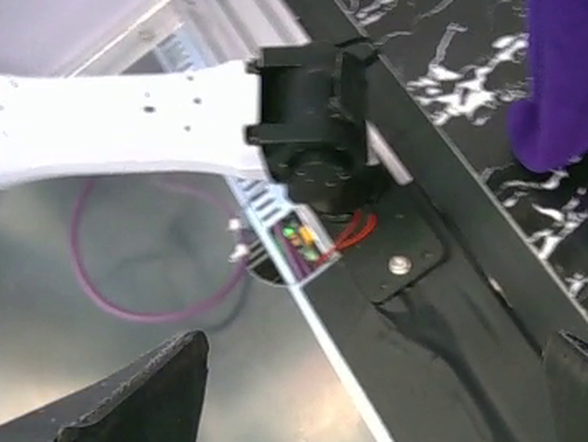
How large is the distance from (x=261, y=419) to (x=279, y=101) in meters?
0.239

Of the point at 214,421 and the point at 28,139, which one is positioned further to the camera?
the point at 214,421

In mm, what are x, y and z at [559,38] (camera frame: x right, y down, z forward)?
(137, -95, 325)

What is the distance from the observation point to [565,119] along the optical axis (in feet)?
1.249

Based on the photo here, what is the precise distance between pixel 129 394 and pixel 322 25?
20.82 inches

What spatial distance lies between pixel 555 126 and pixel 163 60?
0.399 metres

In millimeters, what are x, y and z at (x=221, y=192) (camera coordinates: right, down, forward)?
(-61, -24, 572)

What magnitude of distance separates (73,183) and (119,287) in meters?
0.125

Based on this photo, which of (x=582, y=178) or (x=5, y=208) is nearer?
(x=582, y=178)

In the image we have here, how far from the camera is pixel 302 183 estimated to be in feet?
1.397

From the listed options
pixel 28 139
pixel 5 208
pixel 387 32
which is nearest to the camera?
pixel 28 139

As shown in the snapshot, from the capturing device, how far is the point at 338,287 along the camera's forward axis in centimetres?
49.6

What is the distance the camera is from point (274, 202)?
547mm

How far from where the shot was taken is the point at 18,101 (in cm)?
42.0

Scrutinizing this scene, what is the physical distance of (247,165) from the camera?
1.368 feet

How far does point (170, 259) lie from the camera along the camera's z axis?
0.570m

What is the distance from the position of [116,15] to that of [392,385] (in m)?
0.472

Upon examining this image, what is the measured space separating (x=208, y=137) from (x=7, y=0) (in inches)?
13.73

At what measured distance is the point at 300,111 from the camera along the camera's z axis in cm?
39.5

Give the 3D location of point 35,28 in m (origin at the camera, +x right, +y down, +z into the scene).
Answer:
(-0.247, -0.184, 0.672)

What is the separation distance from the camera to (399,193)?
0.498 m

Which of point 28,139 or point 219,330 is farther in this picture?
point 219,330

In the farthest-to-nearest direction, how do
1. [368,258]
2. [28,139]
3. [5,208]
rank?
[5,208] > [368,258] > [28,139]
